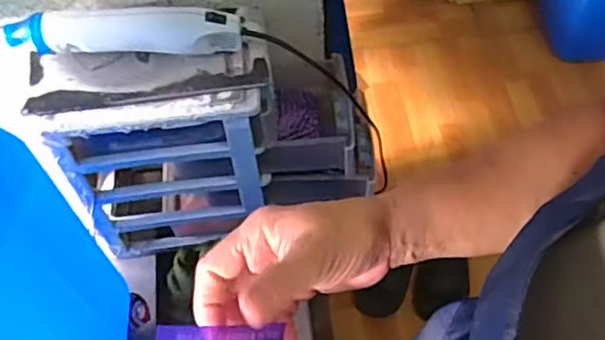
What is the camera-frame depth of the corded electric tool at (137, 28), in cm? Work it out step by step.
Opposite edges: (3, 29), (242, 29)
Real span across the line of sight ≈ 23.7 cm
Apparent span = 242 − 3 = 239 px
Focal length ≈ 610 px
Distance from the camera = focal length × real span / apparent span = 610 × 23.7 / 239 = 60.5 cm
